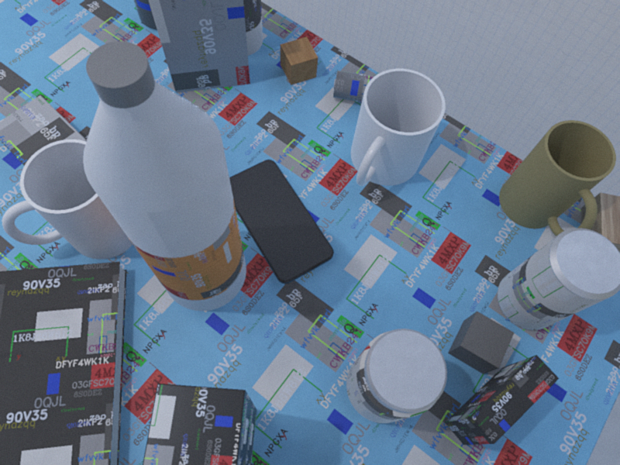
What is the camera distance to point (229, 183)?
359mm

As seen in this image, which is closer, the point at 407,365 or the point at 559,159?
the point at 407,365

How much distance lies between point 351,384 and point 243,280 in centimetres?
15.7

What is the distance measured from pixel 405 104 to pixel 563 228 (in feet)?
0.765

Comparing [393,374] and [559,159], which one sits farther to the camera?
[559,159]

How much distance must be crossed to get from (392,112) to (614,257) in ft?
0.930

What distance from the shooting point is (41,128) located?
56.1cm

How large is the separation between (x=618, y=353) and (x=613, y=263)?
0.493ft

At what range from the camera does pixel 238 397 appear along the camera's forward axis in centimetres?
32.1

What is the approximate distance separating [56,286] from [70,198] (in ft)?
0.312

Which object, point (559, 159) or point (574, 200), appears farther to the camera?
point (559, 159)

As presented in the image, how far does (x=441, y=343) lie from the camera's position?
513 mm

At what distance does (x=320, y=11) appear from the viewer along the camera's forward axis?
113.5 cm

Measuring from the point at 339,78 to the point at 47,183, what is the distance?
0.345 meters

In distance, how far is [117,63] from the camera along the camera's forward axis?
248mm

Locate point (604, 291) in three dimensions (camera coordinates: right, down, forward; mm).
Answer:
(246, 49, 415)

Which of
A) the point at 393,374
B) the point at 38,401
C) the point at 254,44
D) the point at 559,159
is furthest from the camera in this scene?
the point at 254,44

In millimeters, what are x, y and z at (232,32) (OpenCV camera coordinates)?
(-86, -223, 554)

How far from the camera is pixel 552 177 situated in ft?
1.599

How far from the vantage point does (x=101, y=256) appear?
1.722 feet

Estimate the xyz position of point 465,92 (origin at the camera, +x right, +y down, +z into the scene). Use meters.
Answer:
(0.328, -0.295, 1.046)

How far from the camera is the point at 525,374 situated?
0.429 meters

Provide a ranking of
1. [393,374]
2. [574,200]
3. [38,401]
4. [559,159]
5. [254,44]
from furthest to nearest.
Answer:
1. [254,44]
2. [559,159]
3. [574,200]
4. [38,401]
5. [393,374]
